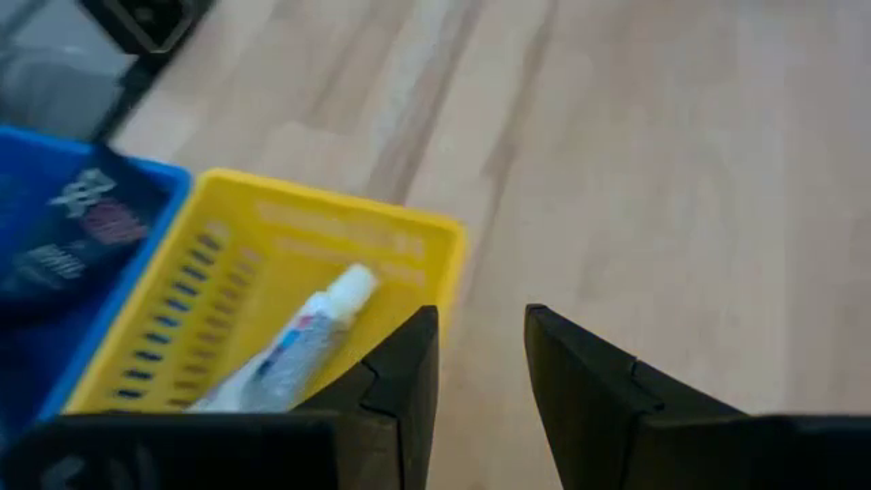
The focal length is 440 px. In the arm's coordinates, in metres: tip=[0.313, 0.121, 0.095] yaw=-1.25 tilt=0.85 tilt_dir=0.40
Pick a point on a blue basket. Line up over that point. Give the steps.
Blue basket: at (46, 351)
Where the gripper would land: (480, 391)
Gap right in the image ≈ -0.203 m
Gap up in the image ≈ 0.017 m
Image right, in the arm's axes = (cos(yaw), sin(yaw)) = (cos(-1.25), sin(-1.25)) = (0.315, -0.949)
Image up, in the arm's axes = (-sin(yaw), cos(yaw)) = (0.949, 0.315)
Move = gap right * image right + gap up * image up = -0.203 * (0.315, -0.949) + 0.017 * (0.949, 0.315) = (-0.048, 0.198) m
Target = tip + move = (0.313, 0.121) + (-0.048, 0.198) = (0.265, 0.319) m
Distance to move = sqrt((-0.048)^2 + 0.198^2) = 0.204 m
Already lined up (within 0.02 m)? 0.204 >= 0.02, so no
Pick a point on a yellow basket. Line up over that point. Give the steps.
Yellow basket: at (267, 237)
Where the gripper would land: (480, 391)
Gap right in the image ≈ -0.097 m
Gap up in the image ≈ 0.065 m
Image right, in the arm's axes = (cos(yaw), sin(yaw)) = (cos(-1.25), sin(-1.25)) = (0.315, -0.949)
Image up, in the arm's axes = (-sin(yaw), cos(yaw)) = (0.949, 0.315)
Move = gap right * image right + gap up * image up = -0.097 * (0.315, -0.949) + 0.065 * (0.949, 0.315) = (0.031, 0.113) m
Target = tip + move = (0.313, 0.121) + (0.031, 0.113) = (0.344, 0.234) m
Distance to move = sqrt(0.031^2 + 0.113^2) = 0.117 m
Already lined up (within 0.02 m)? 0.117 >= 0.02, so no
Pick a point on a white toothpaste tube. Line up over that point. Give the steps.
White toothpaste tube: at (264, 388)
Where the gripper would land: (480, 391)
Gap right in the image ≈ -0.087 m
Gap up in the image ≈ -0.003 m
Image right, in the arm's axes = (cos(yaw), sin(yaw)) = (cos(-1.25), sin(-1.25)) = (0.315, -0.949)
Image up, in the arm's axes = (-sin(yaw), cos(yaw)) = (0.949, 0.315)
Move = gap right * image right + gap up * image up = -0.087 * (0.315, -0.949) + (-0.003) * (0.949, 0.315) = (-0.030, 0.082) m
Target = tip + move = (0.313, 0.121) + (-0.030, 0.082) = (0.283, 0.203) m
Distance to move = sqrt((-0.030)^2 + 0.082^2) = 0.087 m
Already lined up (within 0.02 m)? 0.087 >= 0.02, so no
